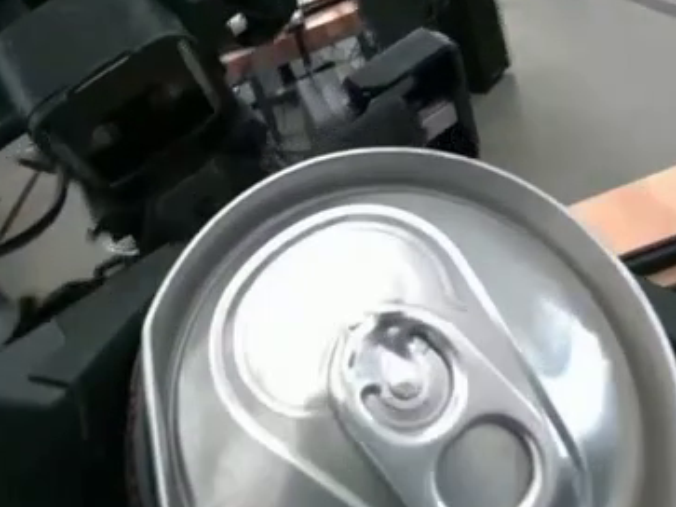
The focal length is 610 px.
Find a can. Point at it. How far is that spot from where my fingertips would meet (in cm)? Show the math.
Where the fingertips would meet: at (375, 284), depth ≈ 10.9 cm
Can: at (406, 358), depth ≈ 7.2 cm
Forward = object depth - fingertip depth = 7.2 - 10.9 = -3.7 cm
Right of the fingertips ≈ 0.0 cm
Down from the fingertips ≈ 0.3 cm
Straight-line distance = sqrt(forward^2 + right^2 + down^2) = sqrt((-3.7)^2 + 0.0^2 + 0.3^2) = 3.7 cm
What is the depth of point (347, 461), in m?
0.068
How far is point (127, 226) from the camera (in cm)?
18.6
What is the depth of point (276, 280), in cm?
8.0
